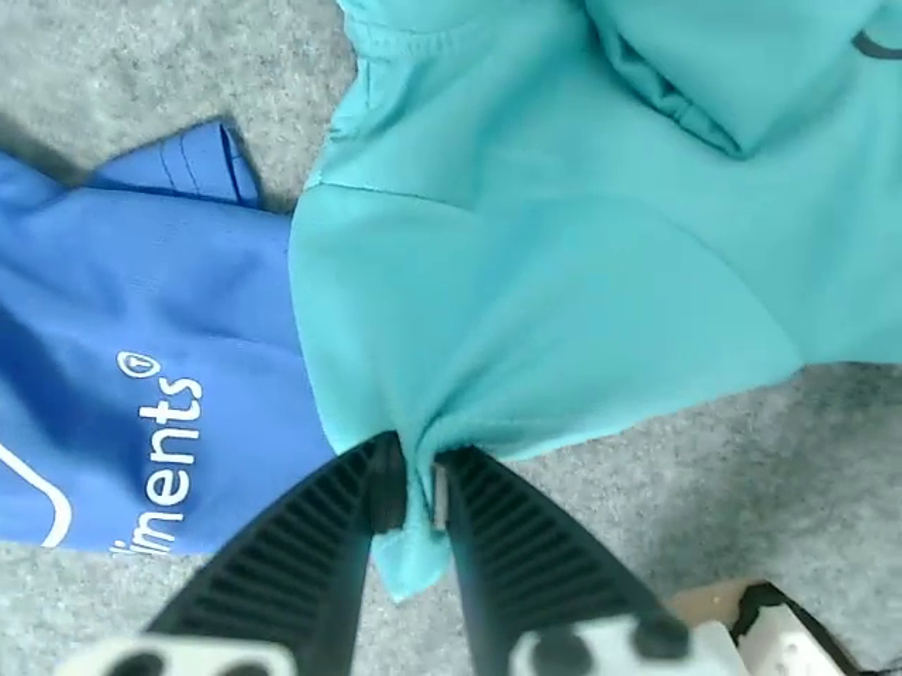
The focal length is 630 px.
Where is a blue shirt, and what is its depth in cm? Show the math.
Position in the image: (128, 338)
Endpoints: (166, 137), (166, 554)
Span in the image = 554 - 137 = 417 px
True span: about 13.9 cm
Distance = focal length * true span / span in the image = 630 * 13.9 / 417 = 21.0 cm
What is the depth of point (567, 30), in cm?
16.2
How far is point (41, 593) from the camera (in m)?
0.251
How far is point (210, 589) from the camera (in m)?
0.086
